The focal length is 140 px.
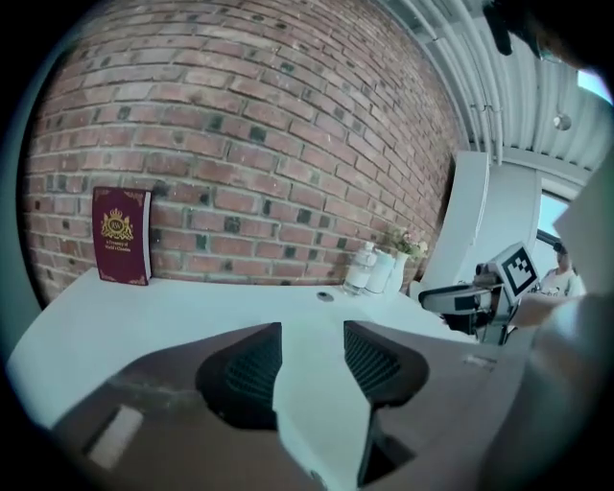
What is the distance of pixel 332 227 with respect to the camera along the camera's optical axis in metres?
0.48

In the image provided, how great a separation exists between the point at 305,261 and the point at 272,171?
0.947ft

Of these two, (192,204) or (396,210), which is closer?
(192,204)

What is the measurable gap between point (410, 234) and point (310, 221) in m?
0.40

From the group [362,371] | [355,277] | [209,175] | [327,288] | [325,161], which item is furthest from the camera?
[327,288]

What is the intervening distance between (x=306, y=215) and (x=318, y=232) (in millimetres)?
71

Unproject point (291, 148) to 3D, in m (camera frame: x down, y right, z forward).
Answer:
(-0.263, -0.051, 0.331)

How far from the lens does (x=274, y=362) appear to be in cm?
8.1

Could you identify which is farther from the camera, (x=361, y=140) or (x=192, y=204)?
(x=361, y=140)

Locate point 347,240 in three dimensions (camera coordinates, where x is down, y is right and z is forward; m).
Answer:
(-0.033, 0.138, 0.533)

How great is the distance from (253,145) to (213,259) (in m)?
0.30

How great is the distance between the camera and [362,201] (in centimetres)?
50.4

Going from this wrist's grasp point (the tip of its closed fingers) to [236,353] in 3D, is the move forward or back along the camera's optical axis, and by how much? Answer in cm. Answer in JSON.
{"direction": "back", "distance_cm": 5.7}

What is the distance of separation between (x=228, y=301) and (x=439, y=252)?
130.3 centimetres

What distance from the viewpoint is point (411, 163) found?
0.57 meters

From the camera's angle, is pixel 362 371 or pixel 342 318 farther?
pixel 342 318

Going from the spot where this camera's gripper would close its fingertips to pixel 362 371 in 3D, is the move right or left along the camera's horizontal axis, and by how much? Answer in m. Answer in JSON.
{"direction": "right", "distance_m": 0.023}

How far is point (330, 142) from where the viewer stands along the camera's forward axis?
0.37 metres

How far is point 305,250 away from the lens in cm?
46.3

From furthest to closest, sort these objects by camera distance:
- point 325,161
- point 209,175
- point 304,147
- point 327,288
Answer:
1. point 327,288
2. point 325,161
3. point 304,147
4. point 209,175

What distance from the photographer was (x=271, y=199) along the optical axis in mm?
359

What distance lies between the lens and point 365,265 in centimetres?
46.6

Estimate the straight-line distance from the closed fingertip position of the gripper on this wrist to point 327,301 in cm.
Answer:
34.2

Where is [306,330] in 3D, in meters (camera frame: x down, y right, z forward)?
(0.184, -0.010, 0.302)

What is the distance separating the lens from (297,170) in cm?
36.1

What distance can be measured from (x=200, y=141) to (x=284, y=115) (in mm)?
214

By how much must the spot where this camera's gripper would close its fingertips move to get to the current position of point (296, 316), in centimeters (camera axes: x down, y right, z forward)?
(11.4, -4.2, 22.5)
